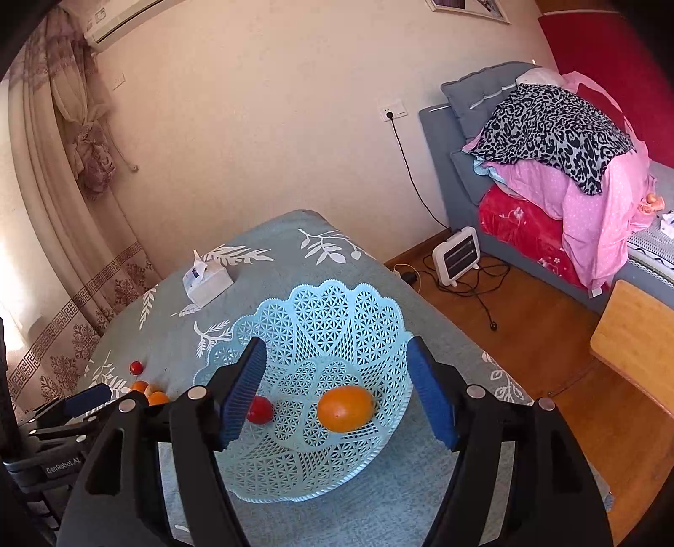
distance from camera to the point at 469,152?
A: 665 millimeters
B: 1130 millimeters
Answer:
B
For this image, determine the depth of the point at 393,142.
A: 1898 millimeters
B: 1288 millimeters
Answer:
B
The point at 409,189 — depth?
A: 1433 millimeters
B: 654 millimeters
Answer:
A
Need depth of the point at 219,73 from the camera.
A: 882 millimeters
B: 527 millimeters
C: 2467 millimeters
D: 1475 millimeters
Answer:
A
What is the distance between the camera and the point at 322,260?
A: 238 millimeters
B: 423 millimeters
Answer:
B
I need to know if the point at 490,379 is closer than 300 millimeters to the camera.
A: Yes
B: No
Answer:
A
How much distance lies between the point at 409,189 and the point at 219,73, point to point?
A: 1243 millimeters
B: 658 millimeters
C: 349 millimeters
Answer:
A
